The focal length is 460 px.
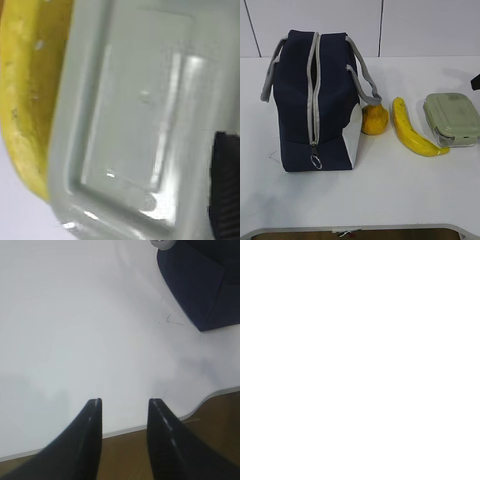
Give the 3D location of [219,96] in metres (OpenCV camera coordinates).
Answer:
(0.035, -0.008, 0.162)

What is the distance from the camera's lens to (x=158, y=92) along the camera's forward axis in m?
0.179

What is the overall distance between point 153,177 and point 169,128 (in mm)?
20

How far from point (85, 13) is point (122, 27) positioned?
0.068 ft

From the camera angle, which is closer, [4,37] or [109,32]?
[109,32]

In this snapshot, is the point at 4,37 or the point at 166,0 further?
the point at 4,37

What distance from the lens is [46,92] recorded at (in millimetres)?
270

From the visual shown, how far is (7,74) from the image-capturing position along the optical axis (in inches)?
10.44

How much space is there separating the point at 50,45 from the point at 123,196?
0.113 meters

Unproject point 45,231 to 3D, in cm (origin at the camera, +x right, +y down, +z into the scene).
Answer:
(-4.9, 7.2, 31.1)

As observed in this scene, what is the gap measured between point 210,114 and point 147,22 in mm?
44

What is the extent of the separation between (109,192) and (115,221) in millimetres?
12

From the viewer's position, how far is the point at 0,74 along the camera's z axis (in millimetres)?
270

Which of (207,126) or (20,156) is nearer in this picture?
(207,126)

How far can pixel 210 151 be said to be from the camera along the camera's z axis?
6.57 inches

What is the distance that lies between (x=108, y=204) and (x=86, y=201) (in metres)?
0.012

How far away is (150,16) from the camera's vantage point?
0.583 ft

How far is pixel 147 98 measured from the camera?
0.597ft

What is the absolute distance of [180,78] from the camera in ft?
0.564

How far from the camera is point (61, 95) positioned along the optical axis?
8.37 inches

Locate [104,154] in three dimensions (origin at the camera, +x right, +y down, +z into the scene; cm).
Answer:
(-0.7, 1.4, 19.7)
